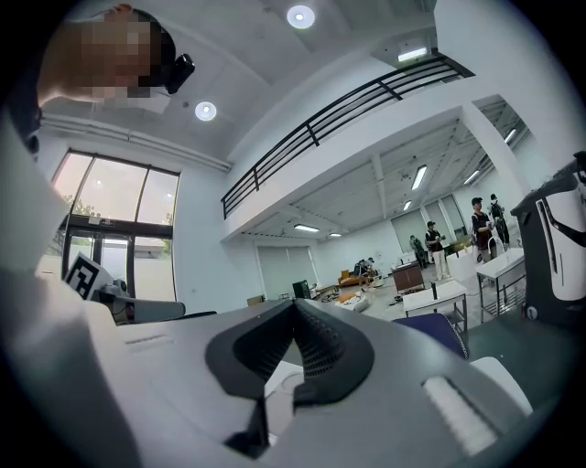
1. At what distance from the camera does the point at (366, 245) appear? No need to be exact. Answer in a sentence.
From where the picture was taken, the point at (366, 245) is about 17 feet away.
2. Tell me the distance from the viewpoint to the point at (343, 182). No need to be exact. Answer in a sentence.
In this image, the depth of the point at (343, 182) is roughly 8 feet.
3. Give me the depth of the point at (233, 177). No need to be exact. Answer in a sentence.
The photo places the point at (233, 177) at a depth of 13 feet.
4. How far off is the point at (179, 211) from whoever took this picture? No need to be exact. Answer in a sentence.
Relative to the camera, the point at (179, 211) sits at a depth of 9 feet.
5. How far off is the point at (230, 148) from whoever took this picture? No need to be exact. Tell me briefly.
The point at (230, 148) is at a depth of 12 feet.
